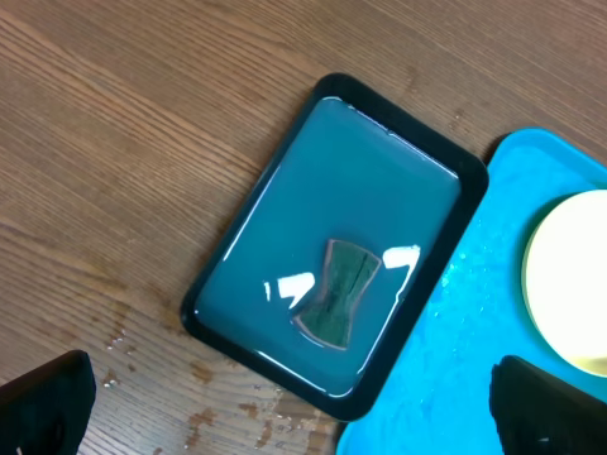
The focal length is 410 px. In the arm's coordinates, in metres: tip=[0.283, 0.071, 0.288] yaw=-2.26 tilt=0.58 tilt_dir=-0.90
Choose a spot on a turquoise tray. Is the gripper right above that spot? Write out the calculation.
Turquoise tray: at (428, 417)
Where the gripper would land: (249, 297)
Gap right in the picture ~ 0.173 m
Gap up in the picture ~ -0.114 m
Picture right, in the arm's axes = (cos(yaw), sin(yaw)) = (cos(-2.26), sin(-2.26)) = (-0.636, -0.772)
Picture up, in the arm's axes = (-sin(yaw), cos(yaw)) = (0.772, -0.636)
Move = gap right * picture right + gap up * picture up = 0.173 * (-0.636, -0.772) + (-0.114) * (0.772, -0.636) = (-0.198, -0.061) m
Target = tip + move = (0.283, 0.071) + (-0.198, -0.061) = (0.085, 0.010) m
Length of the move = sqrt((-0.198)**2 + (-0.061)**2) = 0.207 m
Lined up (within 0.02 m)? 0.207 >= 0.02, so no
